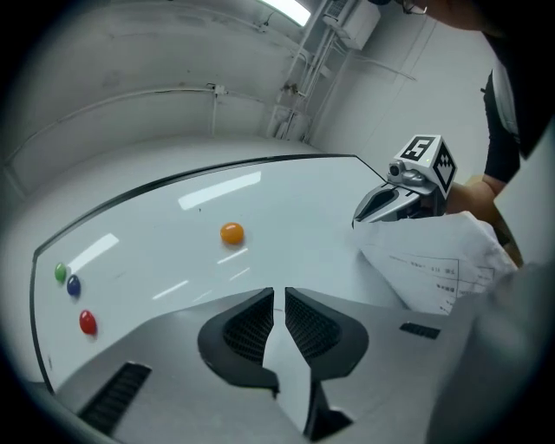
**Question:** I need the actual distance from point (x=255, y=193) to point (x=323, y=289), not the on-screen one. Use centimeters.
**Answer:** 18.3

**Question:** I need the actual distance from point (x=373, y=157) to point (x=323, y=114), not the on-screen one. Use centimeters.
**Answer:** 108.1

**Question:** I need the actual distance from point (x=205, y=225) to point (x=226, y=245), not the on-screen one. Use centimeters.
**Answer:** 4.3

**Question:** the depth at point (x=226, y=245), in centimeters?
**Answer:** 15.9

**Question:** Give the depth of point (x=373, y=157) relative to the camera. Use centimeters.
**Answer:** 153.8

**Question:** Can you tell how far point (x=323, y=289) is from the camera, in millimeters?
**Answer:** 160

